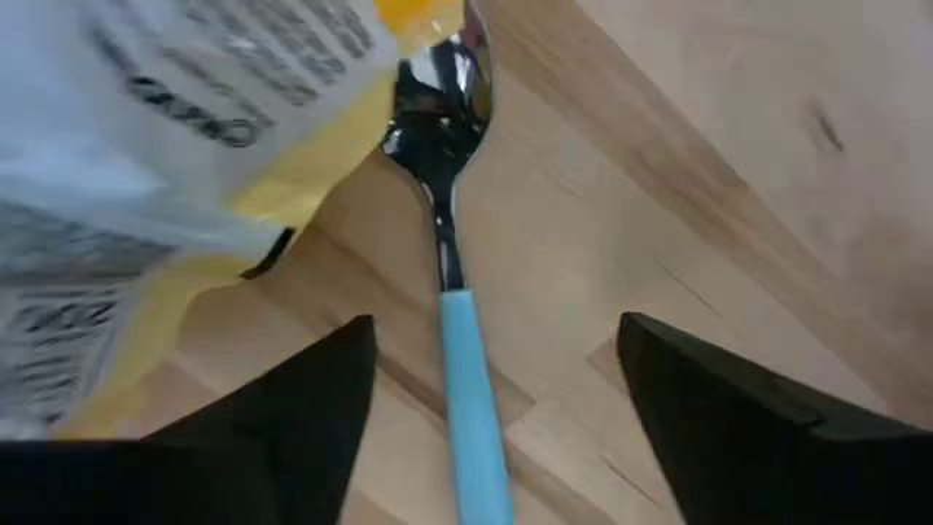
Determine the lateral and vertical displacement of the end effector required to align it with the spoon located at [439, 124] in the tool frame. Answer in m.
left 0.016 meters / up 0.047 meters
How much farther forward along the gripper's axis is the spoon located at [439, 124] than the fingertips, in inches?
0.4 inches
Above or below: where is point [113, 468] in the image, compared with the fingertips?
below
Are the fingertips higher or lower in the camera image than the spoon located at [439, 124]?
lower
